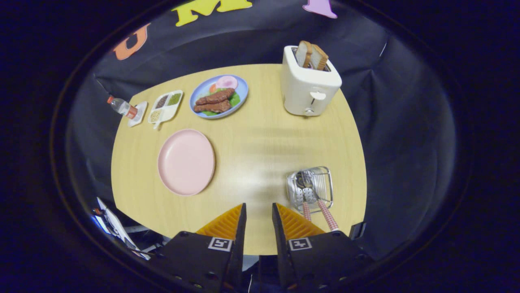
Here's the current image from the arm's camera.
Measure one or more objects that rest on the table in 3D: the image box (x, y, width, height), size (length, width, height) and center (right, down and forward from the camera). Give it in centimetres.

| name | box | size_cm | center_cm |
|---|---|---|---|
| pink plate | [158, 129, 57, 67] | [22.3, 20.5, 2.6] | [-22.7, 4.9, 34.2] |

